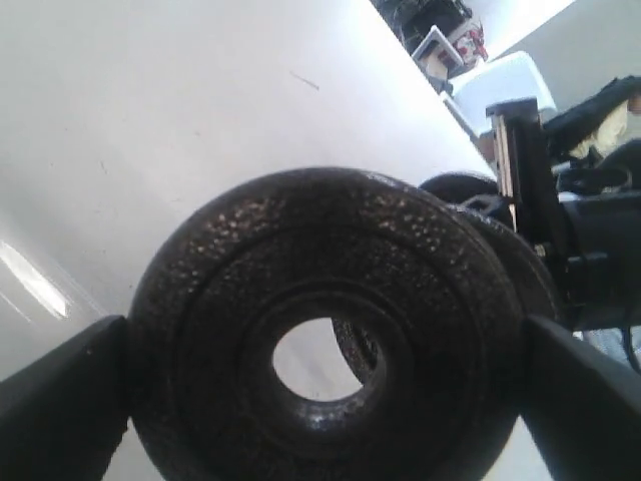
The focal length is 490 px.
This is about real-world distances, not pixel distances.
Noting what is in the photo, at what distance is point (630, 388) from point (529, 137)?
19.5cm

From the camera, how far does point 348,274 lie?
0.105 m

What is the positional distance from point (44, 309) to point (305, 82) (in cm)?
29.7

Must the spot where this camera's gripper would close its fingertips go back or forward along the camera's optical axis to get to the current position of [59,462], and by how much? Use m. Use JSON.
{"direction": "back", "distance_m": 0.033}

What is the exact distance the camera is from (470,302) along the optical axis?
0.344 ft

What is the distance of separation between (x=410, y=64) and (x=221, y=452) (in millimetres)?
675

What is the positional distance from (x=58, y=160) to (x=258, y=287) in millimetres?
145

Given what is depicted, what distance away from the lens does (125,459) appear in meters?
0.170

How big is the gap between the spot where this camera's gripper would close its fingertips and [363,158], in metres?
0.321

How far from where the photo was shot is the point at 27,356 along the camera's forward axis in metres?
0.162

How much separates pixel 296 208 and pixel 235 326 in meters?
0.028

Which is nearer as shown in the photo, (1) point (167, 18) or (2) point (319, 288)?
(2) point (319, 288)

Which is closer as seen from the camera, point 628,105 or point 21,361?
point 21,361

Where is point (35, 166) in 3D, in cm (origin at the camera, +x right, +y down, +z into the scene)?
(-11.2, -2.0, 19.8)

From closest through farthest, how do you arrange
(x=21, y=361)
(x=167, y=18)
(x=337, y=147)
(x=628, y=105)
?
(x=21, y=361) → (x=167, y=18) → (x=337, y=147) → (x=628, y=105)

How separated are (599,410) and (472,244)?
0.037 m

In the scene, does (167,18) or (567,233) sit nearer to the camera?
(567,233)

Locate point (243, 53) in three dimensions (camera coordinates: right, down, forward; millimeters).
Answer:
(-55, -120, 361)

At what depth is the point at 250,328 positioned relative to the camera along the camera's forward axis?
0.346 ft

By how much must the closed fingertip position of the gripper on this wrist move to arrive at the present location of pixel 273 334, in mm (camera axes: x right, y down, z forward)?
(-11, -7, -12)

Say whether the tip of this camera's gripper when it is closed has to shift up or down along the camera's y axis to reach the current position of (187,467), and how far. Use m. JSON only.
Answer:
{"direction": "down", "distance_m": 0.022}

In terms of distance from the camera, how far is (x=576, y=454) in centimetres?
9.3

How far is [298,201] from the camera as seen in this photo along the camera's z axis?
0.104 m

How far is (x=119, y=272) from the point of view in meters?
0.201

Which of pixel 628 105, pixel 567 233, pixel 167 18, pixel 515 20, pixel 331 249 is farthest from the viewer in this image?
pixel 515 20

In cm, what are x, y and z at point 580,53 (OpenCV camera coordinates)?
(157.0, -98.8, 299.0)

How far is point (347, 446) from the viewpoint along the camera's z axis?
0.109 m
